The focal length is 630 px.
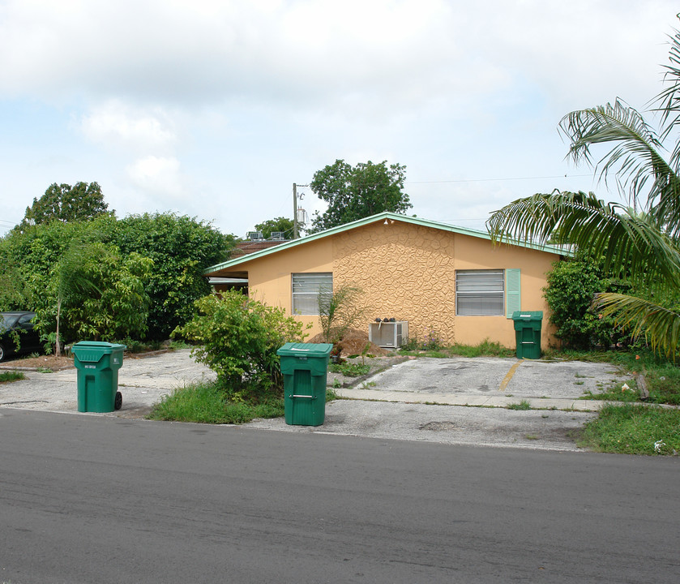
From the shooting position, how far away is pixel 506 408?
420 inches

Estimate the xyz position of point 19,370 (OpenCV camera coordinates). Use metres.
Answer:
(-7.99, 1.95, 15.72)

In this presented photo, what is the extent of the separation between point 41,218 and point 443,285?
3945 cm

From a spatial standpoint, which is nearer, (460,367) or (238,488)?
(238,488)

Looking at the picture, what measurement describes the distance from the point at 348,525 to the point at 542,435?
4507 millimetres

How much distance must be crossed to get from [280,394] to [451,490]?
539cm

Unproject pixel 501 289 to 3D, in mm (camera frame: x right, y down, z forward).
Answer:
(4752, -60, 18562)

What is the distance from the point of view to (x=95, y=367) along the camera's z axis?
10.5 meters

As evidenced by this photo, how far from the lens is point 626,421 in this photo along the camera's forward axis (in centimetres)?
874

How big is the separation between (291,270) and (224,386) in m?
10.4

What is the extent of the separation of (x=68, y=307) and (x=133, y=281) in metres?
1.95

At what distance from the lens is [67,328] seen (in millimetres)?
18328

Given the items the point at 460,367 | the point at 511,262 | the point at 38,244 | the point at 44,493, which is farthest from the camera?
the point at 38,244

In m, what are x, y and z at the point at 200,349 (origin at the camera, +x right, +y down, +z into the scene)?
(-2.47, 1.01, 11.17)

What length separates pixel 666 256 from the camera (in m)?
7.64

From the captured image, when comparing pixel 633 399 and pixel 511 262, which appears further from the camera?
pixel 511 262

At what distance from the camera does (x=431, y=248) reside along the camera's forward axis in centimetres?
1938

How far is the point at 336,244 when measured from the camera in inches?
810

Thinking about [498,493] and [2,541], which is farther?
[498,493]

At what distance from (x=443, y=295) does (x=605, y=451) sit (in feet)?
37.7

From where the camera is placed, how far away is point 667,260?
7.68 m

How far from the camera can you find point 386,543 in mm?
4824

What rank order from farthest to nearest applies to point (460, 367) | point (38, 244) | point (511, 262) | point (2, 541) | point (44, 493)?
point (38, 244)
point (511, 262)
point (460, 367)
point (44, 493)
point (2, 541)
